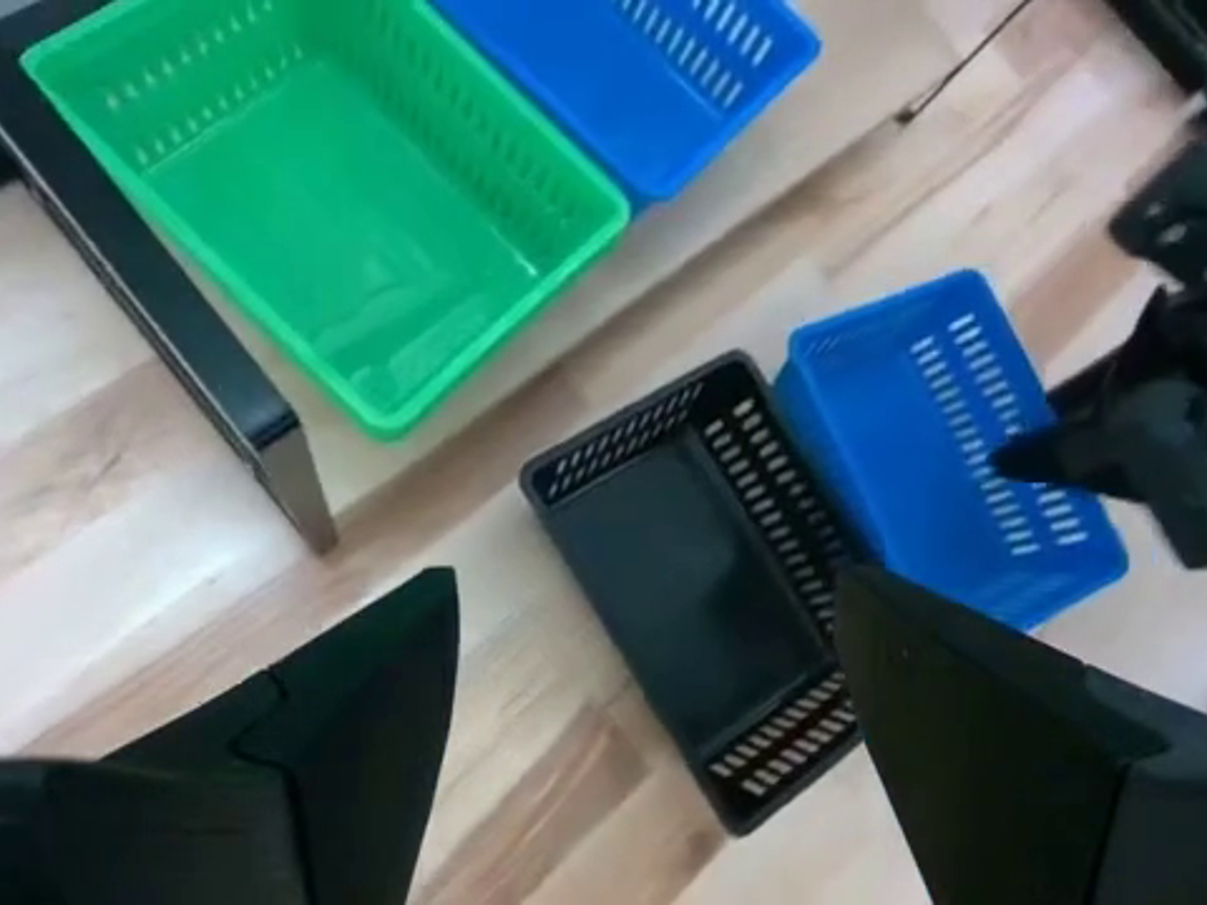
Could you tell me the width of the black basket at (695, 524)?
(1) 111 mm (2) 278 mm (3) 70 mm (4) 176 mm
(1) 111 mm
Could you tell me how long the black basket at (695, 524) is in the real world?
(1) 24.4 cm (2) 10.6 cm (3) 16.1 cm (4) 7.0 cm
(3) 16.1 cm
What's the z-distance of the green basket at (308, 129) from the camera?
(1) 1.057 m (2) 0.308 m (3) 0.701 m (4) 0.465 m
(2) 0.308 m
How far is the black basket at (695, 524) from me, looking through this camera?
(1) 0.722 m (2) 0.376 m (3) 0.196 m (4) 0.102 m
(2) 0.376 m
